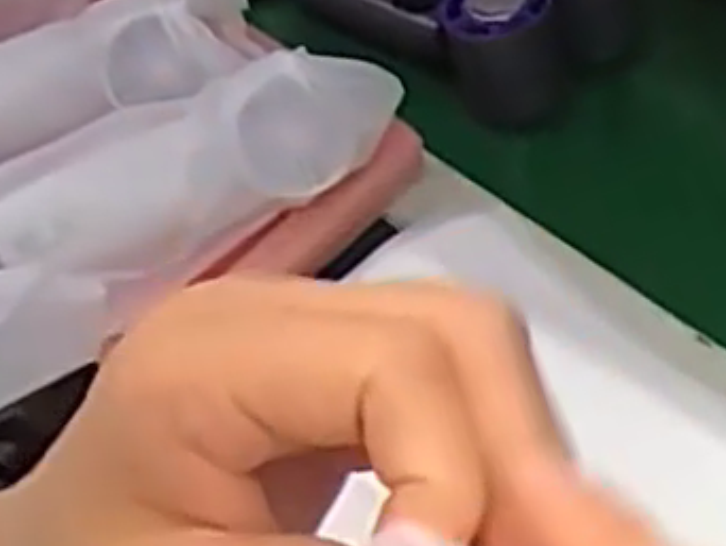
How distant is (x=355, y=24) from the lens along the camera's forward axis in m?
0.670

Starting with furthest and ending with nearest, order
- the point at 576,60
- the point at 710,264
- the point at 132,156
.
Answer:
1. the point at 710,264
2. the point at 576,60
3. the point at 132,156

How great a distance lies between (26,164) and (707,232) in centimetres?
41.4

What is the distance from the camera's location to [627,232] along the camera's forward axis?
0.775m

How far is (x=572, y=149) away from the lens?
0.724 meters

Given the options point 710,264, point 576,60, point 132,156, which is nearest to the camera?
point 132,156

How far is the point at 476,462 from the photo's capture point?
0.198m

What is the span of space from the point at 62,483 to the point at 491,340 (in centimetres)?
7.9

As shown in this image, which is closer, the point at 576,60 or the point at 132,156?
the point at 132,156

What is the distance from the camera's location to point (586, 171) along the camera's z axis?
2.431 feet

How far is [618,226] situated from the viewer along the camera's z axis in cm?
77.2

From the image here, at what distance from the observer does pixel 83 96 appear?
576 mm

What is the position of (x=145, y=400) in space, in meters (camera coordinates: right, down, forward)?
(-0.034, 0.020, 0.212)

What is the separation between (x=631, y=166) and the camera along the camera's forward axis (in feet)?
2.435

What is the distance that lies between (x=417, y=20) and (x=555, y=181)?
0.151 metres

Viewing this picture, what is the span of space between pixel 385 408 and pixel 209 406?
0.029m

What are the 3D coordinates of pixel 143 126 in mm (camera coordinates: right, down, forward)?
(-92, -62, 563)

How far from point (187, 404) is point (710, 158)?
1.959 ft

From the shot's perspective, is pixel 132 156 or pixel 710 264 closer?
pixel 132 156

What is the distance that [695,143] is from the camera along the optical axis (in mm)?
742

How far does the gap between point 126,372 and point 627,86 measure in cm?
52.6

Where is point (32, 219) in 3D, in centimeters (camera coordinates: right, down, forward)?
(-13.2, -2.2, 54.6)

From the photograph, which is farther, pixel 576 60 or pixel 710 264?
pixel 710 264
